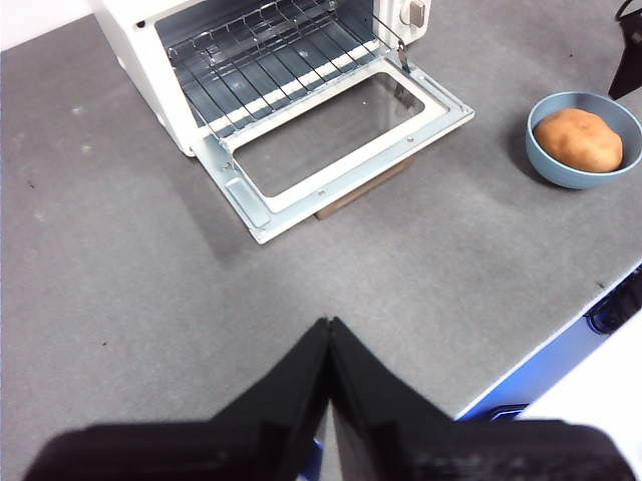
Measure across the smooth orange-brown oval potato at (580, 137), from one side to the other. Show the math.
True span ≈ 6.4 cm
Edge pixels: (571, 167), (589, 113)
Span in the image = √((589 - 571)² + (167 - 113)²) = 57 px
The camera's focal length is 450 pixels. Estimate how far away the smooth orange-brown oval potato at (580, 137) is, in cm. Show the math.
Depth = focal length × true span / span in the image = 450 × 6.4 / 57 = 50.5 cm
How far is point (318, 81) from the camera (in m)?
0.568
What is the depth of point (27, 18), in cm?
66.8
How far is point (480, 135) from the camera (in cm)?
56.4
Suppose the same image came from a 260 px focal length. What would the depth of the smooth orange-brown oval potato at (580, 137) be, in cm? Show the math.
Depth = focal length × true span / span in the image = 260 × 6.4 / 57 = 29.2 cm
